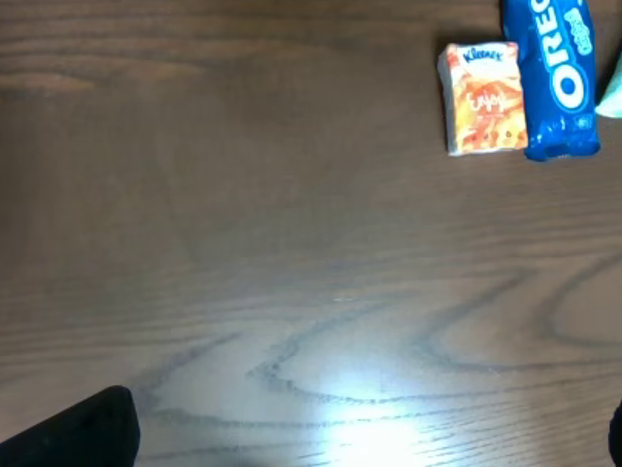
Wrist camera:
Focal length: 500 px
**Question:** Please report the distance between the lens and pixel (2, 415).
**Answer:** Roughly 35.4 cm.

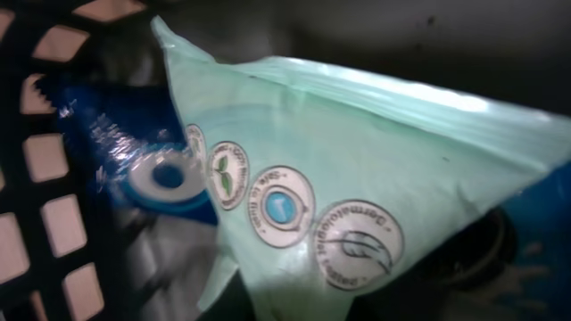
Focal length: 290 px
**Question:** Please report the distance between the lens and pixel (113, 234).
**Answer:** Roughly 14.2 cm.

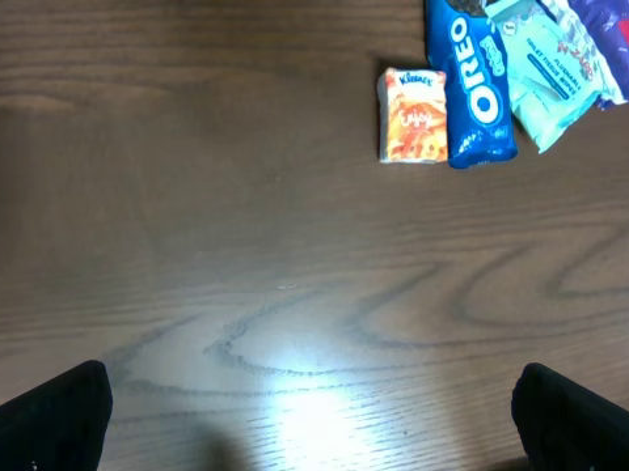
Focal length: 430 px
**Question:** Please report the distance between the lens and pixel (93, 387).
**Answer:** Roughly 8.9 cm.

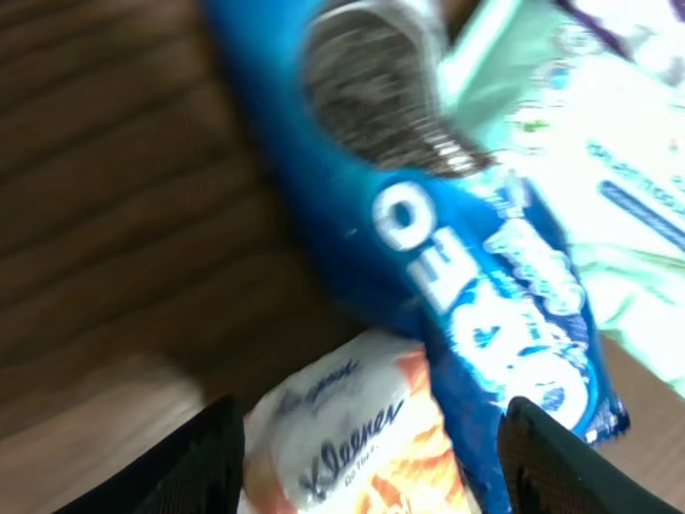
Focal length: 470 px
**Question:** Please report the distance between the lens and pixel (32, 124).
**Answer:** Roughly 10.5 cm.

